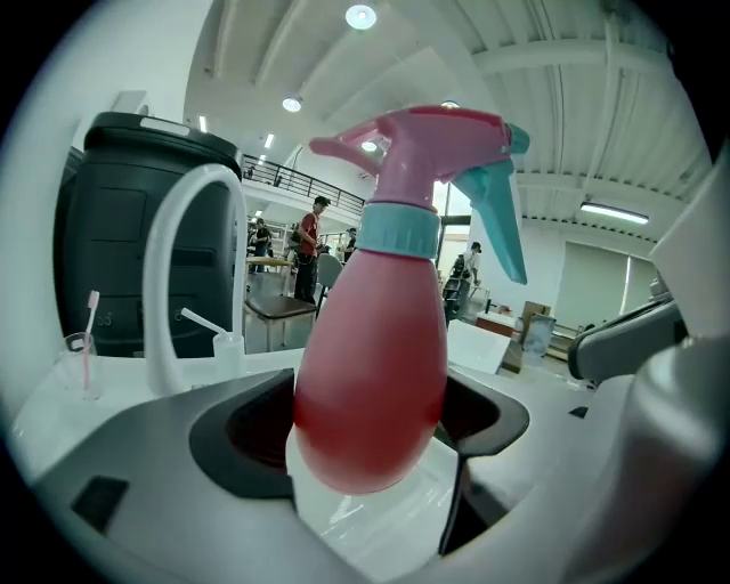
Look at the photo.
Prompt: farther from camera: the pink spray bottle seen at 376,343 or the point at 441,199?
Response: The point at 441,199

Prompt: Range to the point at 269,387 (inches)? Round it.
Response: 3 in

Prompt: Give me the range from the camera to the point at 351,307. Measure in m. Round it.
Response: 0.07 m

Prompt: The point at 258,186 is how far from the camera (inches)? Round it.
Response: 167 in

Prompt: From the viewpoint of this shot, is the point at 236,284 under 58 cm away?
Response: Yes

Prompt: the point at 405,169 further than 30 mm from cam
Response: Yes

